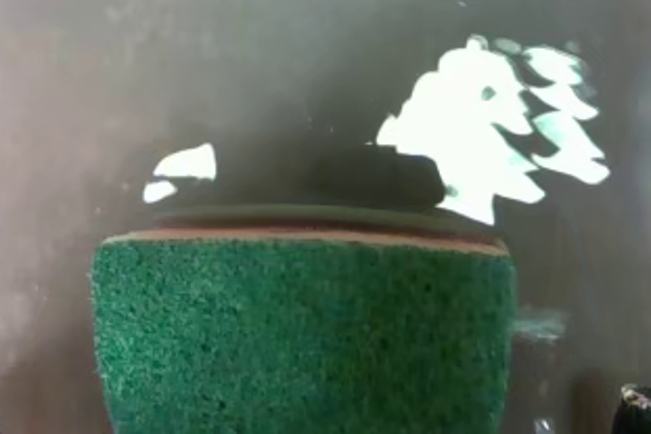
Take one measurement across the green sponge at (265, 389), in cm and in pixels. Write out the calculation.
Physical size ~ 5.1 cm
Edge pixels: (105, 389), (503, 389)
Size in the image = 503 - 105 = 398 px
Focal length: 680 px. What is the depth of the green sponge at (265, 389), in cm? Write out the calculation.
Depth = focal length * physical size / size in the image = 680 * 5.1 / 398 = 8.7 cm
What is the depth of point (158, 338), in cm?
8.6
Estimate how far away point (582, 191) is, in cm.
11.0
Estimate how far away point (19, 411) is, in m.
0.114
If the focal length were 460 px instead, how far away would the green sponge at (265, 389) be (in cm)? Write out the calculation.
Depth = focal length * physical size / size in the image = 460 * 5.1 / 398 = 5.9 cm
